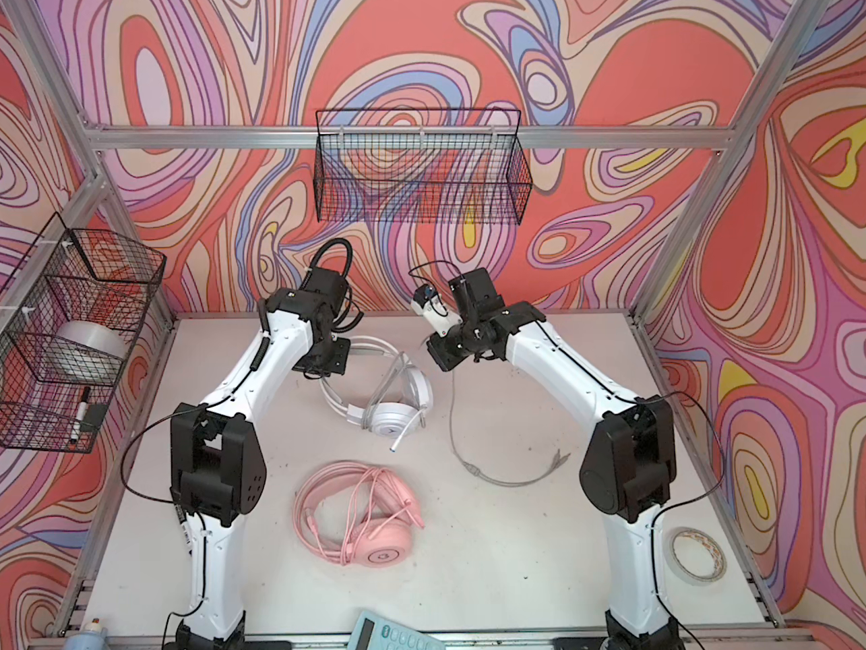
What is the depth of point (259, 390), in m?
0.576
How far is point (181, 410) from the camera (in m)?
0.544
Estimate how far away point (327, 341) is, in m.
0.778
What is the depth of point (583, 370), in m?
0.610
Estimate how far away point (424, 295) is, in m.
0.859
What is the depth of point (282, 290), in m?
0.695
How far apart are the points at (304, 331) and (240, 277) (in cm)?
61.3
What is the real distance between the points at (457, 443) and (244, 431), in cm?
54.3
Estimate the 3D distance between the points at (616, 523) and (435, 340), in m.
0.395
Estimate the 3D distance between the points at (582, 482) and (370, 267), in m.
0.742
